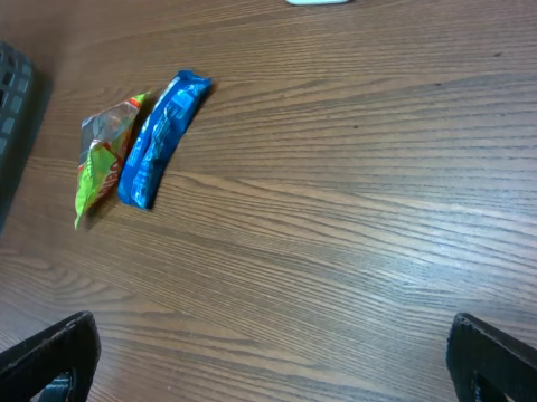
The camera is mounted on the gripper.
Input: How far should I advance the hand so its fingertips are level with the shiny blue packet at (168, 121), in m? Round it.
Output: Approximately 0.38 m
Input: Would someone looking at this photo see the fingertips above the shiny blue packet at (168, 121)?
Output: No
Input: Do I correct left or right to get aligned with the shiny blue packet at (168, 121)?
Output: Left
